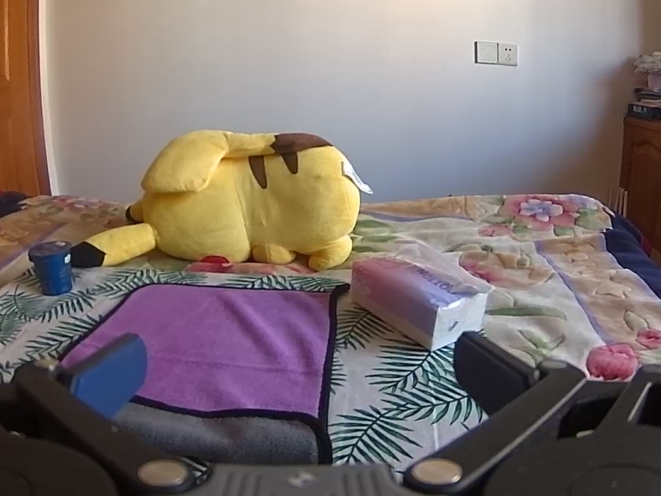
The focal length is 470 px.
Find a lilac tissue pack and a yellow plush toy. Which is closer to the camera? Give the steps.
Lilac tissue pack: at (424, 296), depth ≈ 47.0 cm
Yellow plush toy: at (235, 196), depth ≈ 75.2 cm
Depths: 47.0 < 75.2
Answer: lilac tissue pack
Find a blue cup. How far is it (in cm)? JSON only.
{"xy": [49, 259], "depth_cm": 57.3}
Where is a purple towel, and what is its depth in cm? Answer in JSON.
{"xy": [228, 352], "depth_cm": 46.2}
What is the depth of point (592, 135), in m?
1.535
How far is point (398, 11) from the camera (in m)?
1.532
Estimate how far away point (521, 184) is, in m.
1.640
